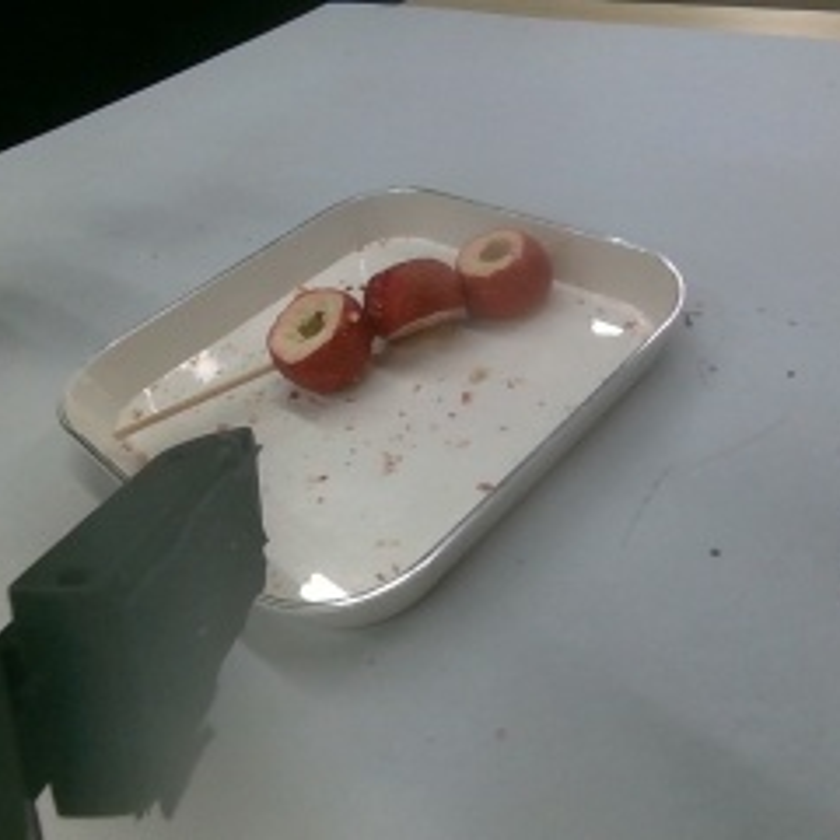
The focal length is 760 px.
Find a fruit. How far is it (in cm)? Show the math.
Location: (320, 341)
Endpoints: (290, 376), (359, 307)
Apparent span = sqrt((359 - 290)**2 + (376 - 307)**2) = 98 px
Physical span ~ 2.8 cm
Distance = focal length * physical span / apparent span = 760 * 2.8 / 98 = 21.7 cm
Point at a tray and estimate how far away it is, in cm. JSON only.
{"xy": [400, 460], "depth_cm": 20.3}
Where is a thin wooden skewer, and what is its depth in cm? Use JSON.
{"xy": [257, 372], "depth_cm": 22.9}
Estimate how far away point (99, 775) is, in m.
0.065
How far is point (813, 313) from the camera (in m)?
0.221
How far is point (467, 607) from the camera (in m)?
0.170
